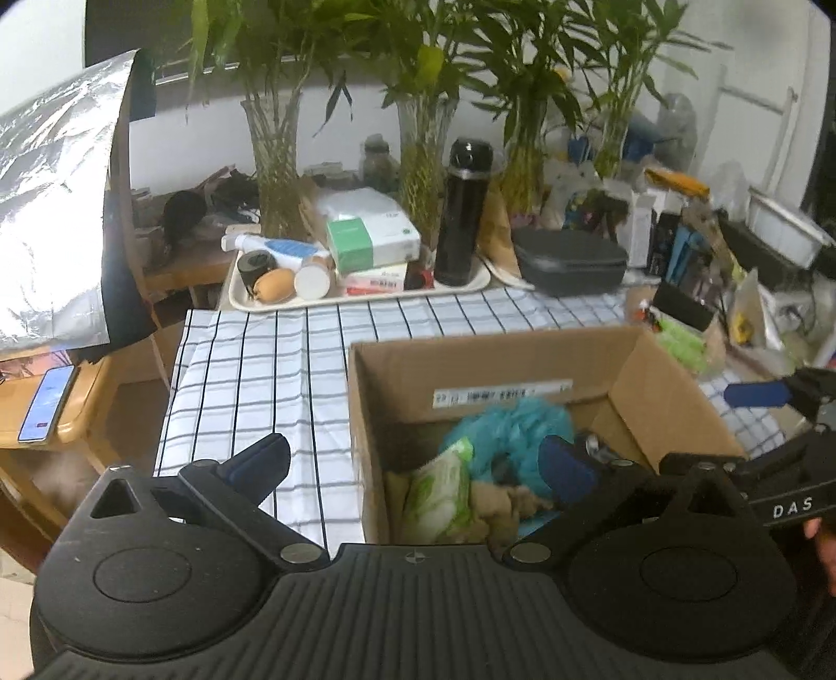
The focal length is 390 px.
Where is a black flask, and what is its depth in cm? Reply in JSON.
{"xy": [471, 157], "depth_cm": 50.4}
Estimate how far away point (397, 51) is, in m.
0.514
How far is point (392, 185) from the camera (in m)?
0.971
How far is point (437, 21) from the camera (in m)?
0.435
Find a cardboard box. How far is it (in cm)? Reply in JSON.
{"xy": [622, 388], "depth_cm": 33.7}
